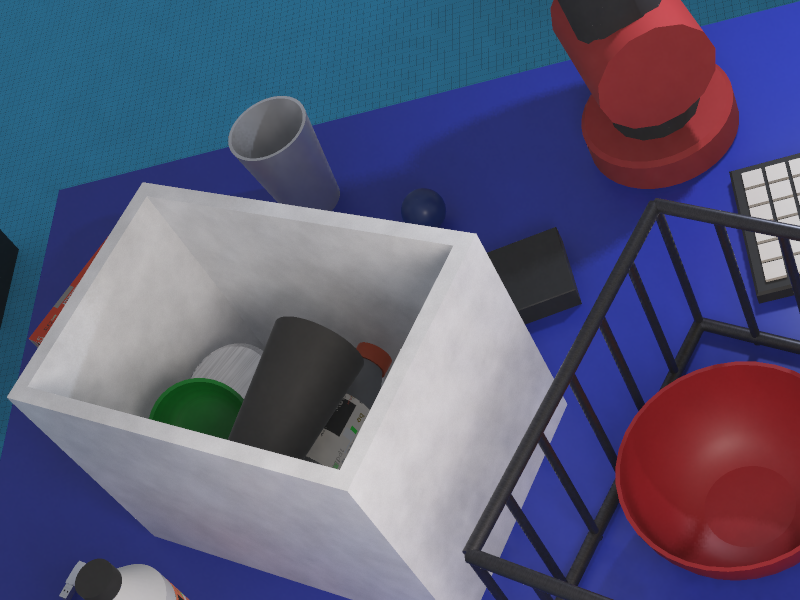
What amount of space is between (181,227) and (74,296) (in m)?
0.11

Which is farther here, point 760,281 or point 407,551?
point 760,281

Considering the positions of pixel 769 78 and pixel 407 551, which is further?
pixel 769 78

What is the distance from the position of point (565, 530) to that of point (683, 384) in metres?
0.14

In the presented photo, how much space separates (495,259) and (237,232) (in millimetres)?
234

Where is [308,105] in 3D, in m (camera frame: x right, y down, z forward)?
(-0.177, -0.376, 2.868)

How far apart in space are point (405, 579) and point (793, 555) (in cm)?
25.8

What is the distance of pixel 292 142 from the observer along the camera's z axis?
1292mm

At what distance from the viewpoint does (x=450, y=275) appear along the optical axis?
980mm

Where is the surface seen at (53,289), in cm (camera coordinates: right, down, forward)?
(-33.9, -1.0, 145.5)

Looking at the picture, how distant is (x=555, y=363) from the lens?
118.2cm

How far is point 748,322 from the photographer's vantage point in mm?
1100

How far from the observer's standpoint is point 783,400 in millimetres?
1043

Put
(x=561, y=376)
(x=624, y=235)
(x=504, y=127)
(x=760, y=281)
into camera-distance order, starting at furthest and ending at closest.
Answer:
(x=504, y=127)
(x=624, y=235)
(x=760, y=281)
(x=561, y=376)

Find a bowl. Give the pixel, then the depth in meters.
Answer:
(717, 471), 1.068 meters

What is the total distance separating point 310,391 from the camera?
1.06 m

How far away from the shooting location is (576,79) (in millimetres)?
1358

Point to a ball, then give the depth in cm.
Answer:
[423,208], 128.5 cm

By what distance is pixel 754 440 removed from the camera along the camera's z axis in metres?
1.06
